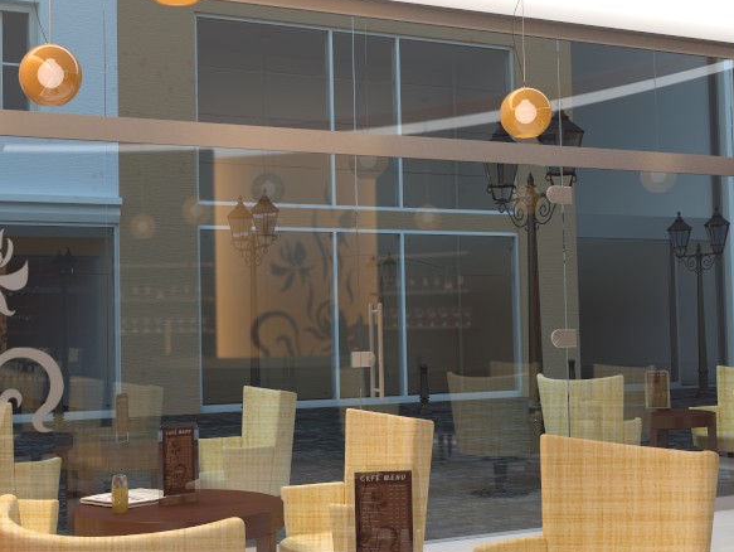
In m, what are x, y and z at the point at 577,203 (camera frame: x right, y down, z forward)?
(1.47, -0.51, 7.99)

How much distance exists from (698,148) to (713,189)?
1.11 feet

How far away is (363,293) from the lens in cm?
711

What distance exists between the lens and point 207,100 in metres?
6.66

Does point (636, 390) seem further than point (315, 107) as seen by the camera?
Yes

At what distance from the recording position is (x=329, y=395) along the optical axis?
6.96 metres

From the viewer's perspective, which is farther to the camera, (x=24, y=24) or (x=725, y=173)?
(x=725, y=173)

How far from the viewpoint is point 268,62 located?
687 centimetres

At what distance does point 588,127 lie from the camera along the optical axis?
8080 millimetres

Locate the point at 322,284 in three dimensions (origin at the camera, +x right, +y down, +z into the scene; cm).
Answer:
(-28, 5, 697)

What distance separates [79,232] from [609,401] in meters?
3.96

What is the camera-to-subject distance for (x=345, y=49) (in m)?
7.14

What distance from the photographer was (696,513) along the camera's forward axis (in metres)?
3.38

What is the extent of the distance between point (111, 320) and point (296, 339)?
118 cm

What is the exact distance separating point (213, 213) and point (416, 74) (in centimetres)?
173

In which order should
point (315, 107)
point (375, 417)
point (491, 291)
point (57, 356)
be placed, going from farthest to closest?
1. point (491, 291)
2. point (315, 107)
3. point (57, 356)
4. point (375, 417)

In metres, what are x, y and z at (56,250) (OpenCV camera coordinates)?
(-1.75, -0.15, 6.16)

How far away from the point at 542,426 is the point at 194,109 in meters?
3.21

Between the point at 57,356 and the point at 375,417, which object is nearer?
the point at 375,417

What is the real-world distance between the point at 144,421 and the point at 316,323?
1.25 metres

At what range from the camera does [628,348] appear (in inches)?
321

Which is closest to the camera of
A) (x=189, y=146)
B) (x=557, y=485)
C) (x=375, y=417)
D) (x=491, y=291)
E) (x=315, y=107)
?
(x=557, y=485)

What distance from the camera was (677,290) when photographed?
8408 millimetres
